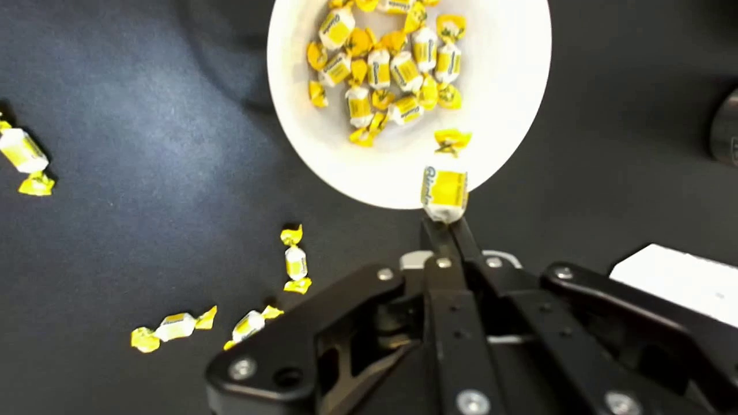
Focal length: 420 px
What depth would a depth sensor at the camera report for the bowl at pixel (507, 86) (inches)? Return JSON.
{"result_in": 10.6}
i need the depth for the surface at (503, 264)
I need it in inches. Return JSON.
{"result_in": 5.0}
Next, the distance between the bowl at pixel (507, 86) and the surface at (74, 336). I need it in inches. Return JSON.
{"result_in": 13.9}
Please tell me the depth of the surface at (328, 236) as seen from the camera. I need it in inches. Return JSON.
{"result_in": 13.4}
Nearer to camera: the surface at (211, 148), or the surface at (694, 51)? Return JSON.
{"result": "surface at (211, 148)"}
